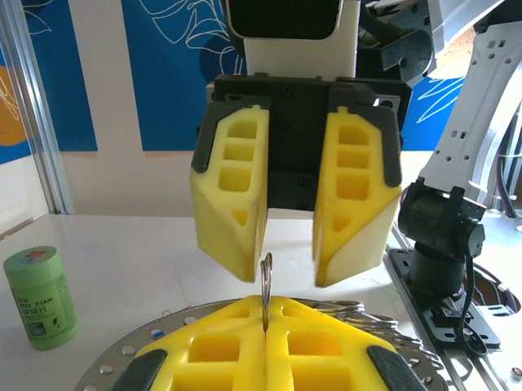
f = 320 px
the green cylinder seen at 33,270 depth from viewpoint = 32.7 cm
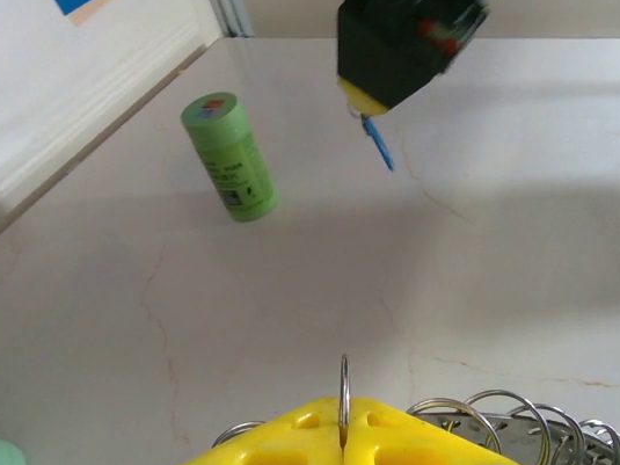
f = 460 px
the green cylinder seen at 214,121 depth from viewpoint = 35.4 cm
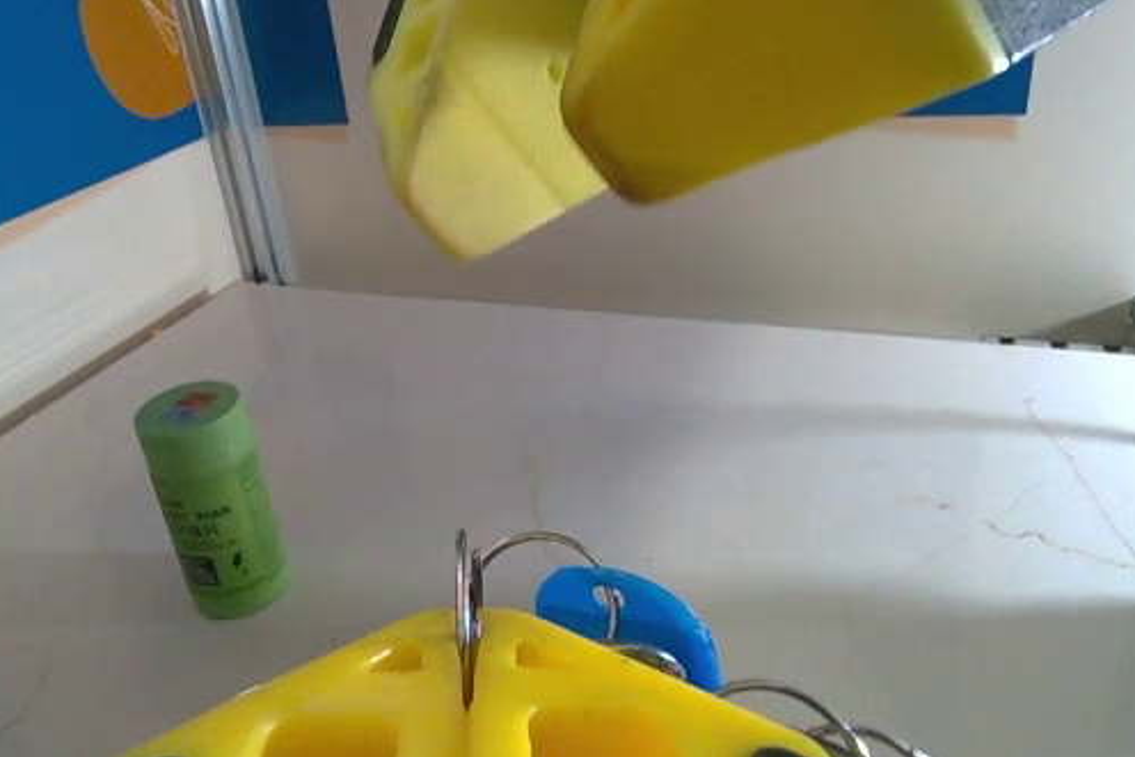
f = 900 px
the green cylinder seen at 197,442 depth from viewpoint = 39.5 cm
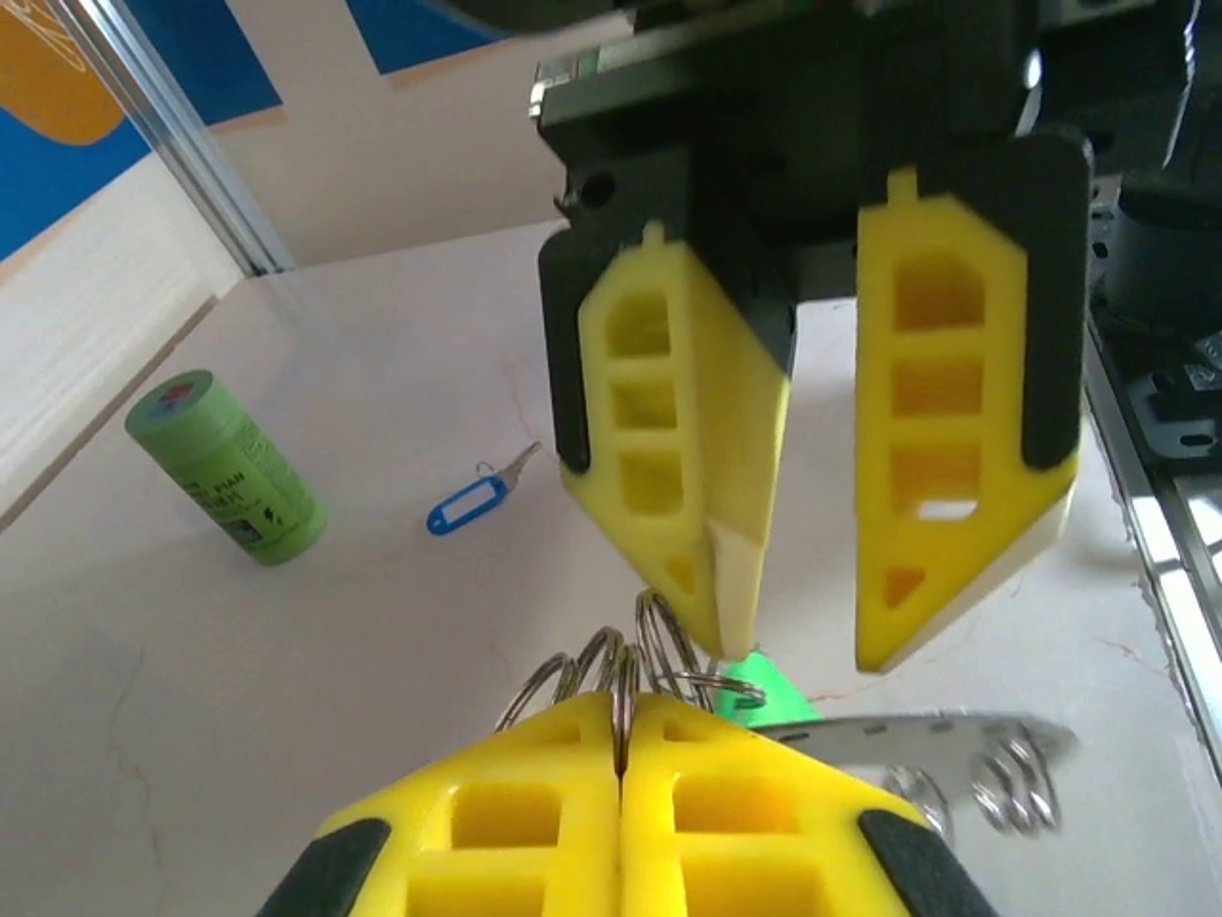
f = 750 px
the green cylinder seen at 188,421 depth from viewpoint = 36.3 cm
